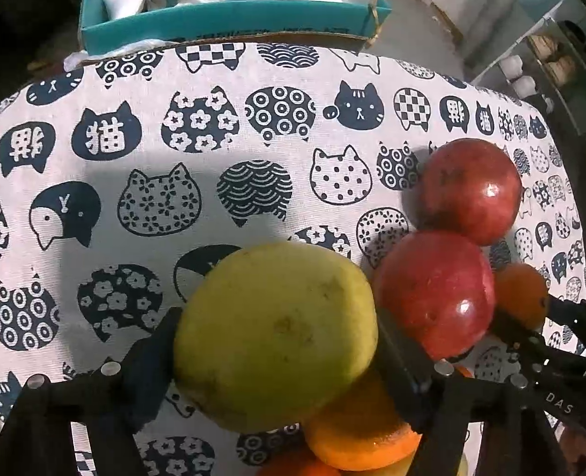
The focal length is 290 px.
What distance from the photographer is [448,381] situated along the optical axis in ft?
0.22

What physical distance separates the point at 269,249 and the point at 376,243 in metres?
0.09

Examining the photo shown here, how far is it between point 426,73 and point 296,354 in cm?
23.0

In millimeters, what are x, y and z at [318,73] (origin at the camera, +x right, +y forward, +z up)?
(17, 154, 101)

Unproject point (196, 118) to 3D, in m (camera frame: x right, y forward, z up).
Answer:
(-0.050, 0.135, 0.063)

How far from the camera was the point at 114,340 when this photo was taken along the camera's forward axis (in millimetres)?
103

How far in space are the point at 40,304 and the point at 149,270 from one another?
5.9 cm

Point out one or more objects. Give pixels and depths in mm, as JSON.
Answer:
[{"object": "cat-print tablecloth", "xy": [231, 163], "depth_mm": 142}, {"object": "teal box", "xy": [231, 22], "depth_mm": 209}, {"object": "large yellow-green fruit", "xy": [273, 321], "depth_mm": 77}]

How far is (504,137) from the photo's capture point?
230 millimetres

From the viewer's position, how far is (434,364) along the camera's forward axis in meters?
0.07

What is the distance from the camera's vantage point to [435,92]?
0.626 ft

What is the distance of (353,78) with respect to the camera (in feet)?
0.54

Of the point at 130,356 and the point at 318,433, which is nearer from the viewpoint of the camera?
the point at 130,356

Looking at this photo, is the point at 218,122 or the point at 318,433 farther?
the point at 218,122

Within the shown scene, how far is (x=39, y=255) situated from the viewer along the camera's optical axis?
9.3 centimetres

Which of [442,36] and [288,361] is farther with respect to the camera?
[442,36]

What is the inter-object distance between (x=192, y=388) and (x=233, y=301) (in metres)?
0.03

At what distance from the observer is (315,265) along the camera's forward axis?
9.0cm
